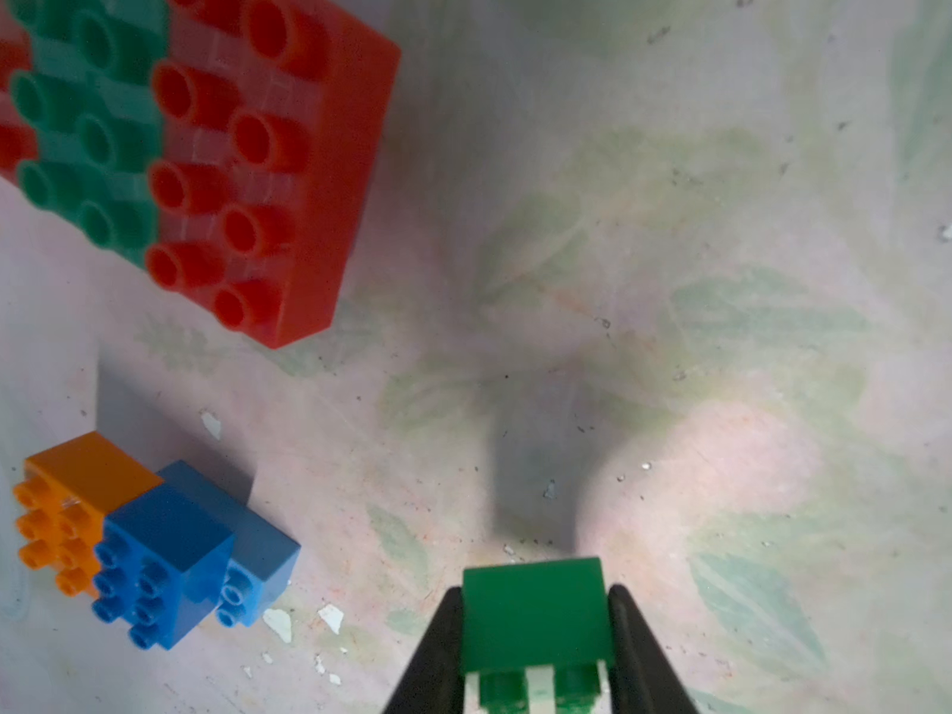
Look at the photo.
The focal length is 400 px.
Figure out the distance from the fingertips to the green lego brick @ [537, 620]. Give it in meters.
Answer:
0.011 m.
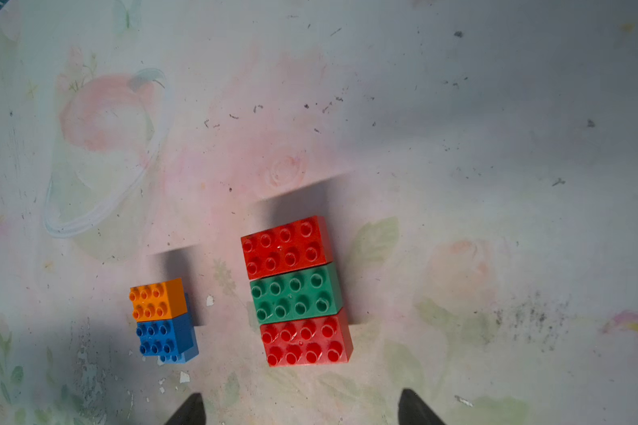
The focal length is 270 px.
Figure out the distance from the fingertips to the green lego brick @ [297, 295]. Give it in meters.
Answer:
0.101 m.
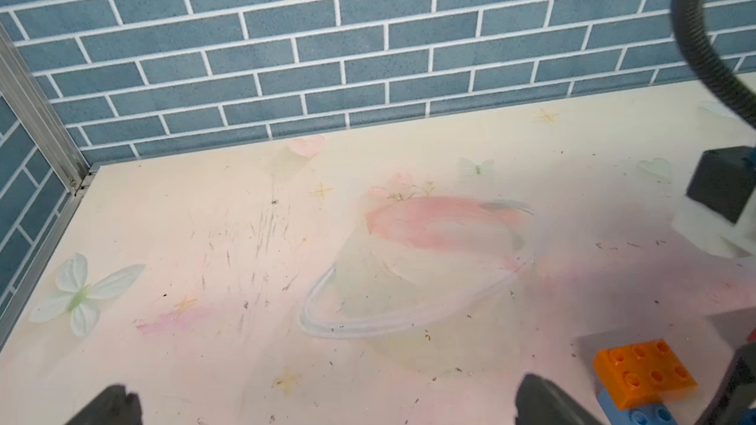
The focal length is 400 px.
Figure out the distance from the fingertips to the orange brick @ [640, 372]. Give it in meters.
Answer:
0.278 m.
